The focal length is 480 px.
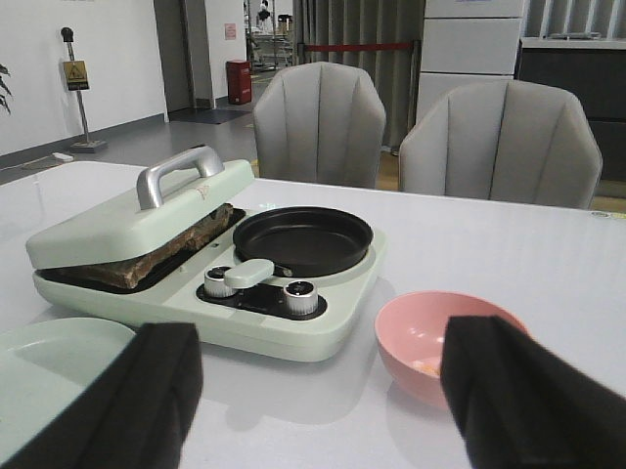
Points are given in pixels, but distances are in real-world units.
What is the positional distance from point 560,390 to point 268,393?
0.387m

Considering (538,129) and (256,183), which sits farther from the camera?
(538,129)

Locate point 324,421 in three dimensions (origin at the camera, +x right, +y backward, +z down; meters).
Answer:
(0.011, -0.403, 0.166)

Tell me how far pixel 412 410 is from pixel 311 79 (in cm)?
158.0

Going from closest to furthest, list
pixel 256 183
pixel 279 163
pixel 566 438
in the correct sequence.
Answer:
1. pixel 566 438
2. pixel 256 183
3. pixel 279 163

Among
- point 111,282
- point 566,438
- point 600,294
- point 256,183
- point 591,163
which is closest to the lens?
point 566,438

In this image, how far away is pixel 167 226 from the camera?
0.477m

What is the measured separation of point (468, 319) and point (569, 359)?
0.445 meters

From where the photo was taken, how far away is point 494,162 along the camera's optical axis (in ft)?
4.278

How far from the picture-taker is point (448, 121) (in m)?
1.304

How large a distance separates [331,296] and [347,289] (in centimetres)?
2.1

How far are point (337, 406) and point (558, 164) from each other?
1.002 m

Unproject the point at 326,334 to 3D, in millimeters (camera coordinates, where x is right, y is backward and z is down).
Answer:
(14, -419, 97)

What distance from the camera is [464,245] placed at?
2.335 ft

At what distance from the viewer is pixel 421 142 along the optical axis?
1.280 metres

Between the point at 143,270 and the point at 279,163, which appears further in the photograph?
the point at 279,163

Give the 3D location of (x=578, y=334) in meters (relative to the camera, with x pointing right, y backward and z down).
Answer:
(0.282, -0.511, 0.117)

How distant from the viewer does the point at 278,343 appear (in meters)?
0.425

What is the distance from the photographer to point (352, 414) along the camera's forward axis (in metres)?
0.410

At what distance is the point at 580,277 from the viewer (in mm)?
624

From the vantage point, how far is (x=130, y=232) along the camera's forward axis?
447mm

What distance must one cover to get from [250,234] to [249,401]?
0.721 feet
